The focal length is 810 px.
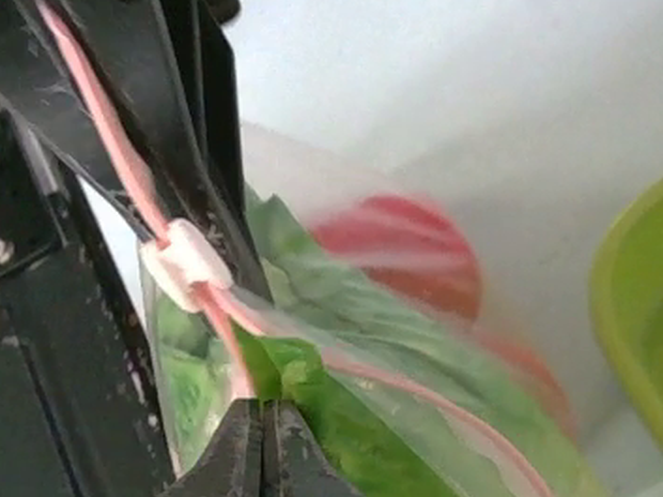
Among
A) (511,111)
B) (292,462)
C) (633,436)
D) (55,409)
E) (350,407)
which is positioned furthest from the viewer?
(511,111)

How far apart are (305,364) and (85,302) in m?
0.374

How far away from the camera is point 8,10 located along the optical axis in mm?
147

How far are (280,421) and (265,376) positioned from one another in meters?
0.023

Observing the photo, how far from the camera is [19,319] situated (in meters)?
0.490

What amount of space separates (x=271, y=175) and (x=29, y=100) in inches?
13.80

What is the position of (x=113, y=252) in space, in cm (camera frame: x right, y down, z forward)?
(-14.0, 0.3, 50.8)

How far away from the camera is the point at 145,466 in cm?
44.2

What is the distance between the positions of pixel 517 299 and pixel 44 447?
28.3 centimetres

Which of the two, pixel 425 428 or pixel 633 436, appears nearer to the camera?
pixel 425 428

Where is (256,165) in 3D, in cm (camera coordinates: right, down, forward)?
(-4.8, -5.1, 51.0)

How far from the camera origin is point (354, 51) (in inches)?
21.06

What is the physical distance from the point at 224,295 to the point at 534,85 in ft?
1.265

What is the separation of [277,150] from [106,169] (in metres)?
0.352

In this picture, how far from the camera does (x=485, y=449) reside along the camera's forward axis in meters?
0.178

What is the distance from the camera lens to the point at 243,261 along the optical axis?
0.175 m

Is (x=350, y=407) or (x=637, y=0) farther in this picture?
(x=637, y=0)

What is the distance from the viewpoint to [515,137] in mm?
491

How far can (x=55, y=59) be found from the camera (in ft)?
0.504

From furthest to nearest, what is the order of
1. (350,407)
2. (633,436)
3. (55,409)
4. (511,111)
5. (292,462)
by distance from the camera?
(511,111)
(55,409)
(633,436)
(350,407)
(292,462)

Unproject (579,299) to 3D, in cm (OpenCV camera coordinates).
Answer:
(13.2, 2.8, 44.4)

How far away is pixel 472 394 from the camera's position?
0.639ft

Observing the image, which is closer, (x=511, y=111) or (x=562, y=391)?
(x=562, y=391)
